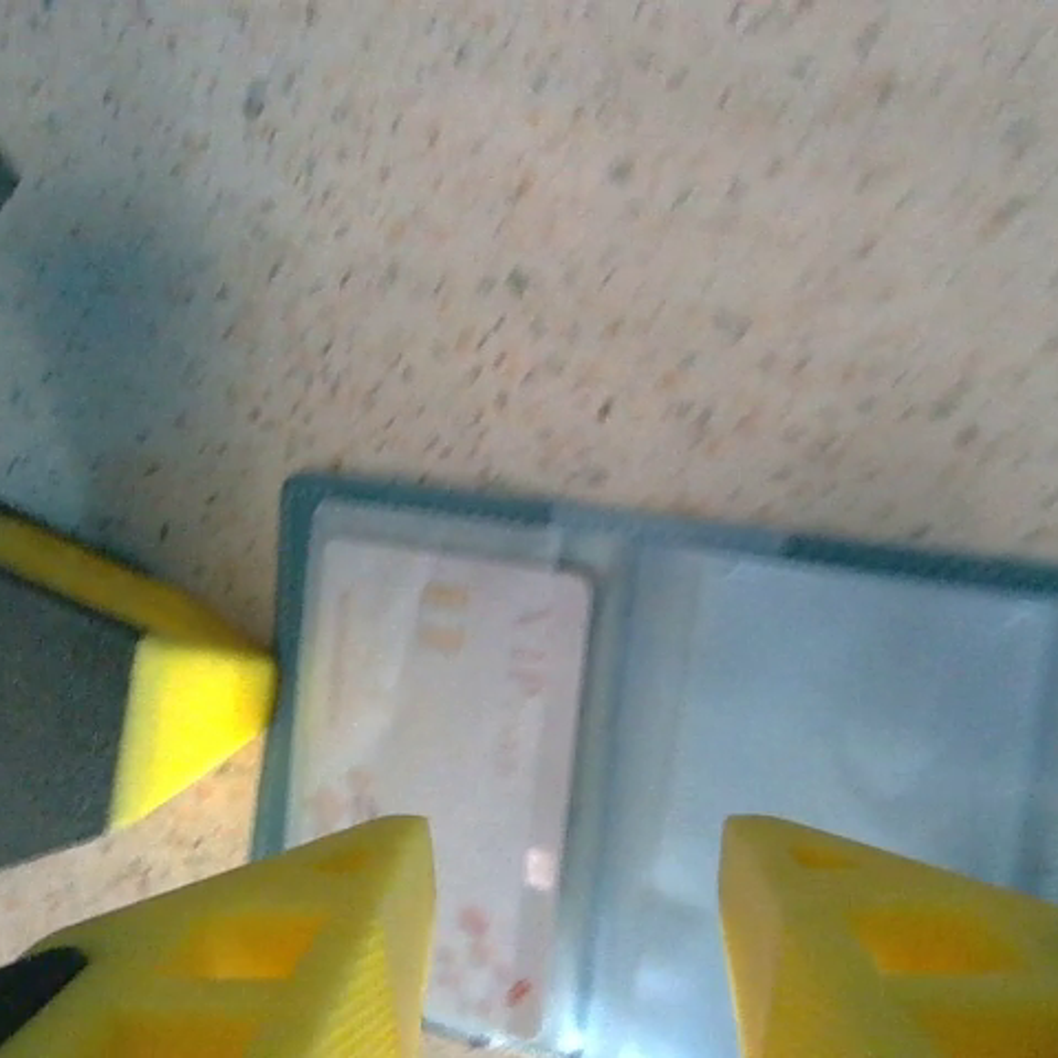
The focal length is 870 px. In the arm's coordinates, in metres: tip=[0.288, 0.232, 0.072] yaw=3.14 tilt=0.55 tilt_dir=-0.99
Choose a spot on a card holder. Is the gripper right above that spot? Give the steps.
Card holder: at (847, 706)
Going straight down, the gripper lands at: (681, 738)
Offset right in the picture ≈ 0.027 m
Offset up in the picture ≈ 0.006 m
Picture right, in the arm's axes = (cos(yaw), sin(yaw)) = (cos(3.14), sin(3.14)) = (-1.000, 0.002)
Picture up, in the arm's axes = (-sin(yaw), cos(yaw)) = (-0.002, -1.000)
Move = offset right × picture right + offset up × picture up = 0.027 × (-1.000, 0.002) + 0.006 × (-0.002, -1.000) = (-0.027, -0.006) m
Goal = tip + move = (0.288, 0.232) + (-0.027, -0.006) = (0.261, 0.226) m
Length of the move = √((-0.027)² + (-0.006)²) = 0.028 m
Lined up (within 0.02 m)? 0.028 ≥ 0.02, so no
